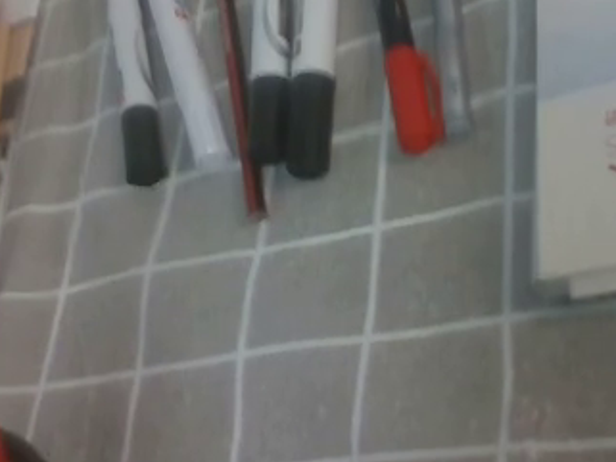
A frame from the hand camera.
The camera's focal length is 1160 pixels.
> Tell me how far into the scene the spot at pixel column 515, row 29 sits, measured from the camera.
373 mm.
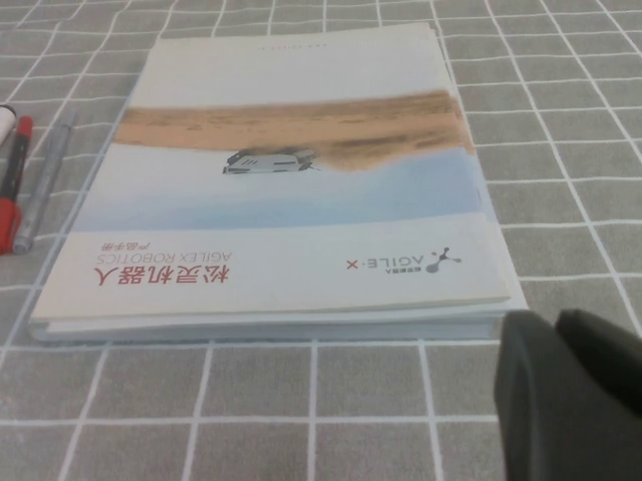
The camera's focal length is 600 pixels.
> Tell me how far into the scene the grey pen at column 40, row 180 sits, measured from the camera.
371 mm.
